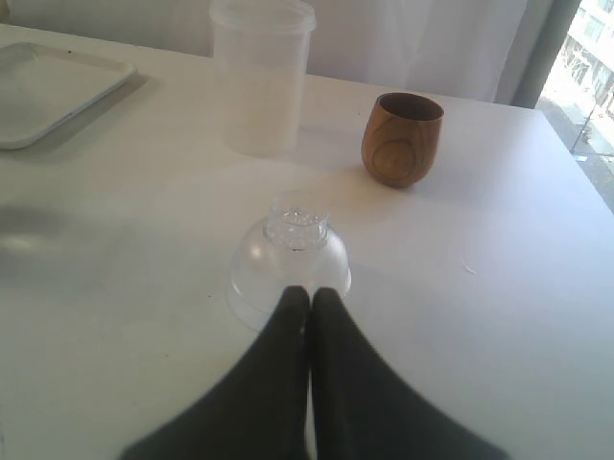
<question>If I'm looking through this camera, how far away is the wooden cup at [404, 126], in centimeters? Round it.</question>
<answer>44 cm</answer>
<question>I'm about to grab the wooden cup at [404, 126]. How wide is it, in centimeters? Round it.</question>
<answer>7 cm</answer>
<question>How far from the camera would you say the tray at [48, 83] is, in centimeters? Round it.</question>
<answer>59 cm</answer>
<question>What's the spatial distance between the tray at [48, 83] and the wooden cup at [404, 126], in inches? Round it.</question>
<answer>18 in</answer>
